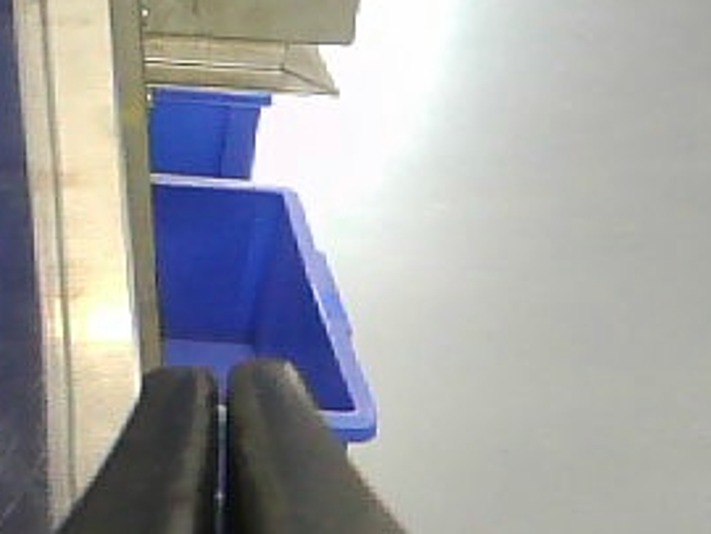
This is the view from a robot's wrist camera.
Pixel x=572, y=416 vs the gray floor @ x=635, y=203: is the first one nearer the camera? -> Yes
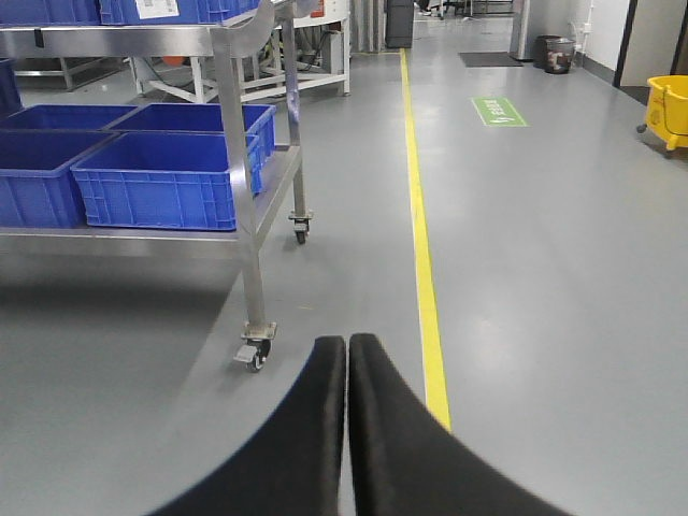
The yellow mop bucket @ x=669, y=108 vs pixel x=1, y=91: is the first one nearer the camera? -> No
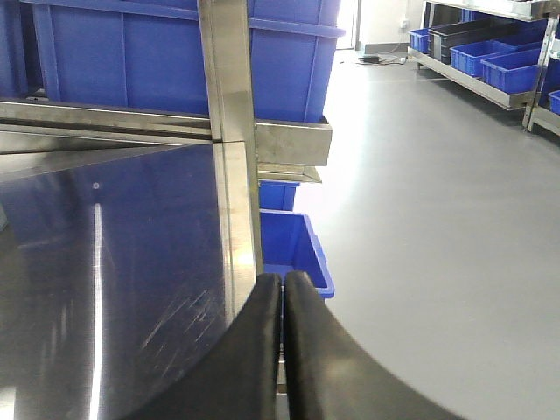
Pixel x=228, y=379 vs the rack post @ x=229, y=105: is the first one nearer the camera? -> Yes
